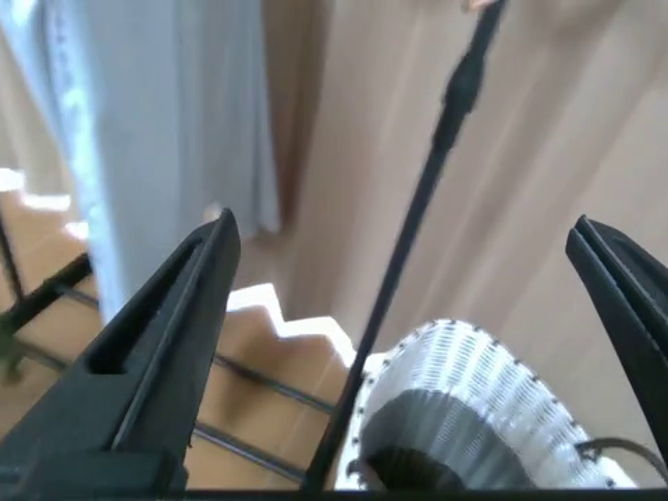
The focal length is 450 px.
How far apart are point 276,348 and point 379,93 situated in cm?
61.7

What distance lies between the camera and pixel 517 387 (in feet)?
2.02

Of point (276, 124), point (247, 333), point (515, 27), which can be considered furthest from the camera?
point (247, 333)

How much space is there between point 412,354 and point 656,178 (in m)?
0.43

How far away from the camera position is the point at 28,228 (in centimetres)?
107.8

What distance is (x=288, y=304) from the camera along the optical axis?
1.07 metres

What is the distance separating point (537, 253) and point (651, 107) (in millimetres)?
285

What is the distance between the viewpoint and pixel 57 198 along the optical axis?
3.421ft

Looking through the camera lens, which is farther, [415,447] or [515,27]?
[415,447]

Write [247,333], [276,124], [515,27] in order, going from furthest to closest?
[247,333] > [276,124] > [515,27]

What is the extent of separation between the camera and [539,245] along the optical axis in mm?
741

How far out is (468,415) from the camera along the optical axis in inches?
27.44

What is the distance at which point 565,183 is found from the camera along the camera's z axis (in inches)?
25.88

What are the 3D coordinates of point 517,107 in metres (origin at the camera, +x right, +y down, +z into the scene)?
(0.258, -0.201, 0.616)

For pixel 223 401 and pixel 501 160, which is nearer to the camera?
pixel 501 160

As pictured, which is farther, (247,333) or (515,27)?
(247,333)

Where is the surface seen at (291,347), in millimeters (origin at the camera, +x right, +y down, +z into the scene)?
(-94, 222, 1045)

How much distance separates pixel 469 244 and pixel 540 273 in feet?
0.45

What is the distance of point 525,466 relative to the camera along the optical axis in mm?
622

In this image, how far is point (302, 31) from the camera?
647mm

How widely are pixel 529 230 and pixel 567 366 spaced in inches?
14.07

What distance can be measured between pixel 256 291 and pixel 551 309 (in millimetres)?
644

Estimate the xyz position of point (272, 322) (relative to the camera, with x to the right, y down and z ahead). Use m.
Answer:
(-0.143, 0.169, 1.078)
